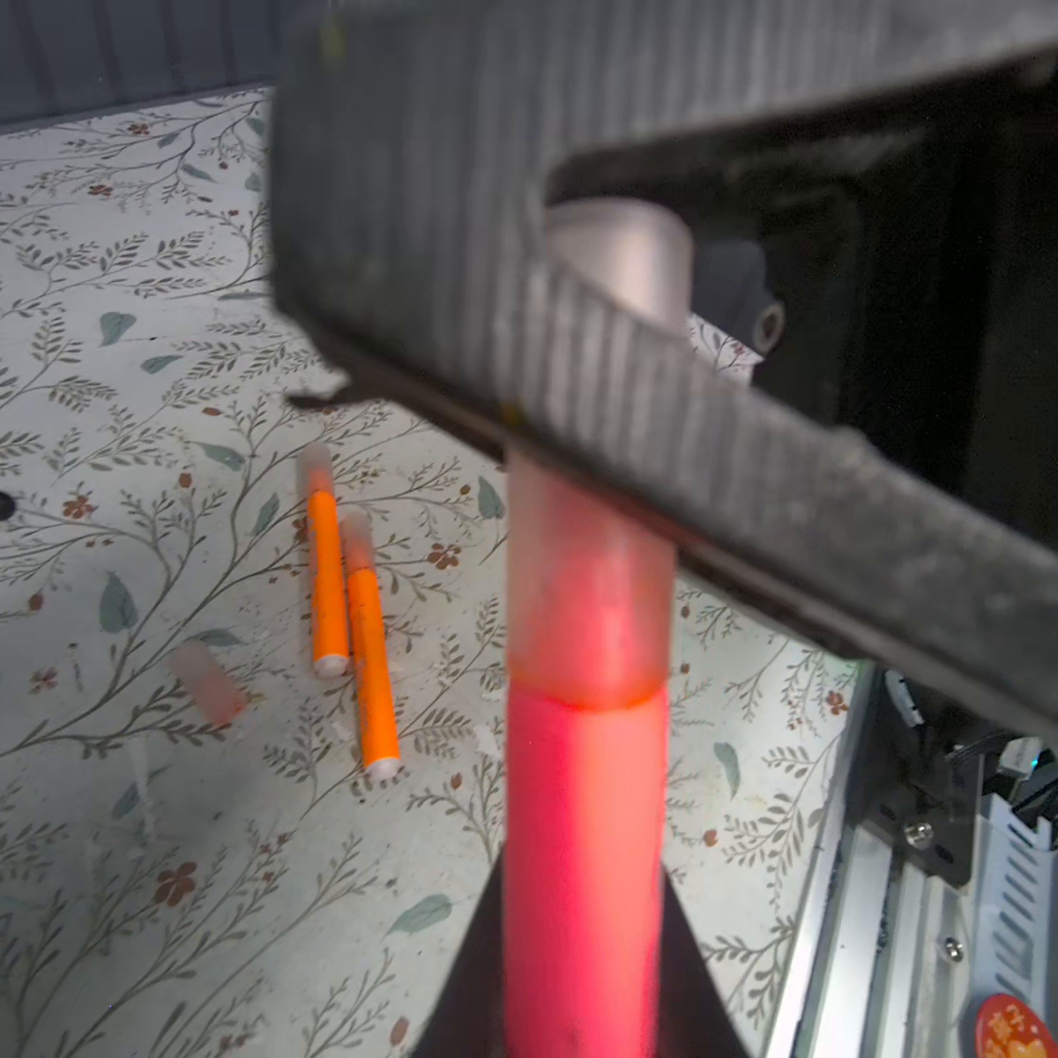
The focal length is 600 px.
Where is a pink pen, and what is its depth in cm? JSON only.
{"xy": [604, 949], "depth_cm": 5.7}
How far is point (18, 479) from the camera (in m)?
0.298
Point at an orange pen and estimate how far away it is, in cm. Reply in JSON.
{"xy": [381, 751], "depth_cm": 26.3}
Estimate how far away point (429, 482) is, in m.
0.370
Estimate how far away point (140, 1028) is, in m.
0.204
